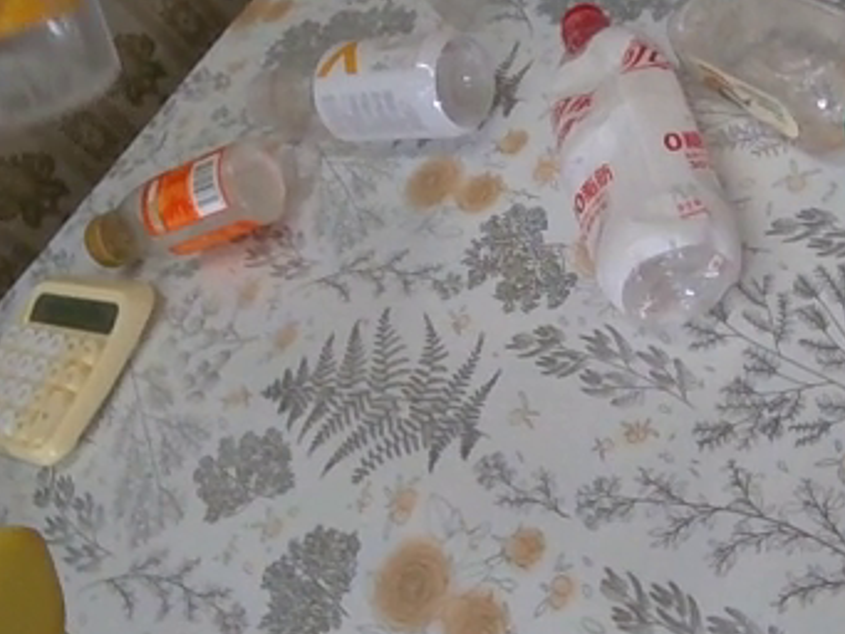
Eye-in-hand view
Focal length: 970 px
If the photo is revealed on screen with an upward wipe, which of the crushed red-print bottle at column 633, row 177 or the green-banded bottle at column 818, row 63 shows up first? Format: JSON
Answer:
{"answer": "the crushed red-print bottle"}
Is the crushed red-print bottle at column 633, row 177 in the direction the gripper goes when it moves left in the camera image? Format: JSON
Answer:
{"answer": "no"}
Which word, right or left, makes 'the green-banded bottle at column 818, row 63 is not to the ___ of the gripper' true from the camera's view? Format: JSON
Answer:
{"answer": "left"}
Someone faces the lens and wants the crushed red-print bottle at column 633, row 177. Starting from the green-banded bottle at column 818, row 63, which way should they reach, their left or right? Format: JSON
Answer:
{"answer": "right"}
